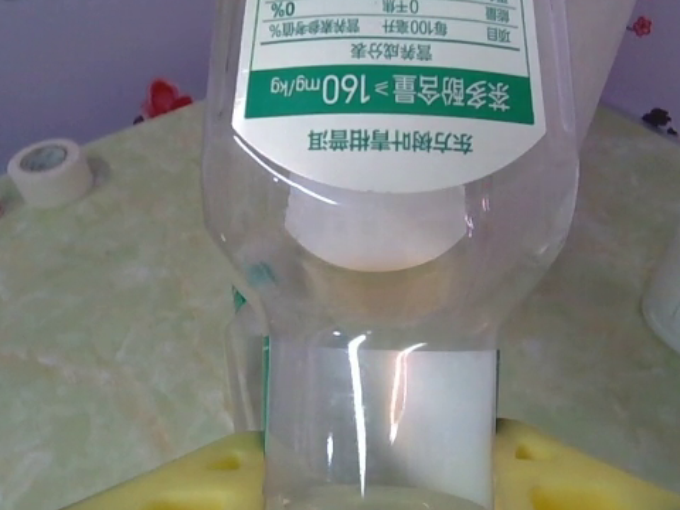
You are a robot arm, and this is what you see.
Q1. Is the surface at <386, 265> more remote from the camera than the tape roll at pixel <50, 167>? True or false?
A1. false

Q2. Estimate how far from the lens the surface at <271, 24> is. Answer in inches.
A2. It's roughly 3.1 in from the lens.

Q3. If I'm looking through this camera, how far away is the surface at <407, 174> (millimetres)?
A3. That's 72 mm.

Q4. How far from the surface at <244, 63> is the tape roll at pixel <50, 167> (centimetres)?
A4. Roughly 54.2 cm in a straight line.

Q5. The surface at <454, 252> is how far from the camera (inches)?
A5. About 2.9 in.

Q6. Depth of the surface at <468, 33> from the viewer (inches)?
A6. About 3.0 in.

